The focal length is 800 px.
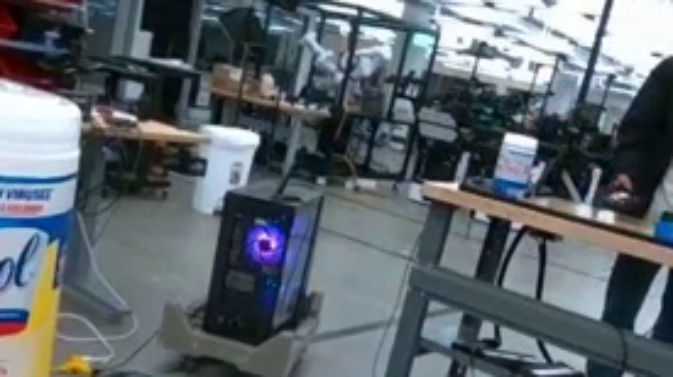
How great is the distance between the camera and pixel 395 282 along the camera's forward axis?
4.21 m

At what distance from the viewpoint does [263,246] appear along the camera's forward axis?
2753 millimetres

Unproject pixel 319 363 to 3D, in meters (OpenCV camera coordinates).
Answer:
(-0.070, 0.683, 3.034)

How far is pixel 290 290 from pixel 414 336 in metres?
0.48

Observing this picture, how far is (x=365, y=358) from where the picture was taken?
3.18 metres

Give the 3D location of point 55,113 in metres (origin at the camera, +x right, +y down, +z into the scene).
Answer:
(-0.127, -0.033, 0.351)

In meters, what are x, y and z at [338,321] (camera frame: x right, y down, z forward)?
(0.005, 0.610, 3.568)

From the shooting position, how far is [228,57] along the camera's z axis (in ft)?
16.86

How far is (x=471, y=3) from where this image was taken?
5.16 metres

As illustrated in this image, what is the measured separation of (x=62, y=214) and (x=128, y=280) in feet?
10.31

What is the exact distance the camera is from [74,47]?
4051 mm

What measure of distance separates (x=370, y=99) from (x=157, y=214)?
5.109 feet

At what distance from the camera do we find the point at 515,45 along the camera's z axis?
5.09m

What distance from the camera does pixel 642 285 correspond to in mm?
2531

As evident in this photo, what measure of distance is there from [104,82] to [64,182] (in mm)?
4155

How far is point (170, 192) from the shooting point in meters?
5.07
